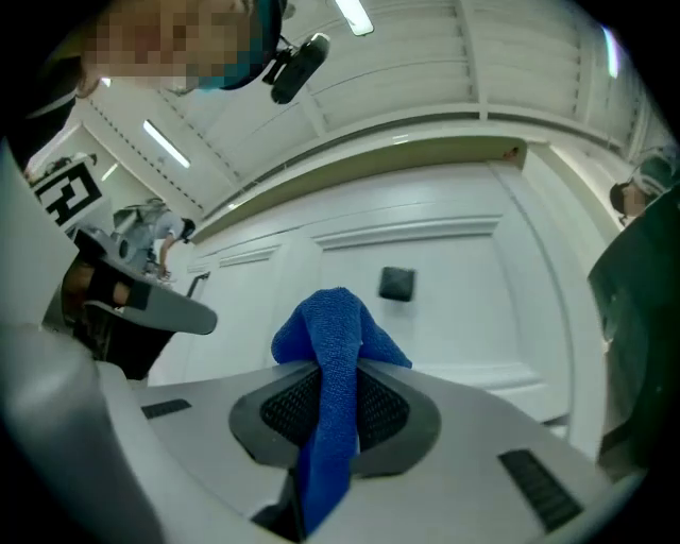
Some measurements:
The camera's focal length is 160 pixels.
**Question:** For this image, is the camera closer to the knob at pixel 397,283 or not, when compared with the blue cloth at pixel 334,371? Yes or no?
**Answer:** No

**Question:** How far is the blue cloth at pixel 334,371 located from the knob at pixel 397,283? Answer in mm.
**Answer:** 85 mm

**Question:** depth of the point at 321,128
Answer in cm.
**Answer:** 164.0 cm

